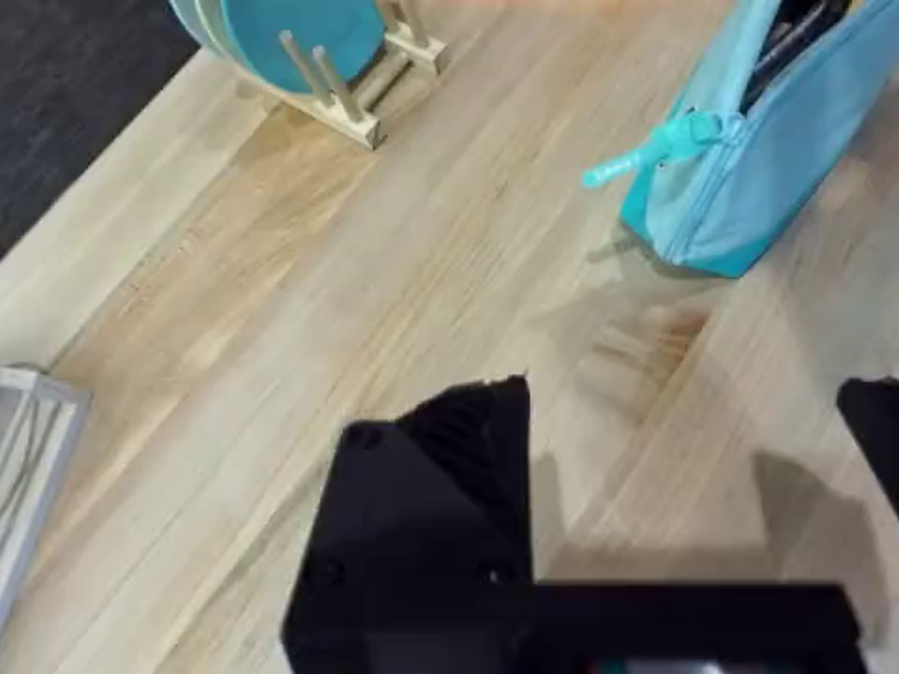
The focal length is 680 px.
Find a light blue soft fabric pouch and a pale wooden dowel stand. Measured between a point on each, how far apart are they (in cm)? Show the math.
Light blue soft fabric pouch: at (731, 167), depth: about 30.1 cm
Pale wooden dowel stand: at (339, 105), depth: about 42.6 cm
Gap in the image plane: about 22.0 cm
Depth gap = 42.6 - 30.1 = 12.5 cm
Total distance = sqrt(gap in the image plane^2 + depth gap^2) = sqrt(22.0^2 + 12.5^2) = 25.3 cm
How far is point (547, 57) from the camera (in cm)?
44.3
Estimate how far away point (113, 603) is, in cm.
36.0
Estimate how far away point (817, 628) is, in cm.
8.7
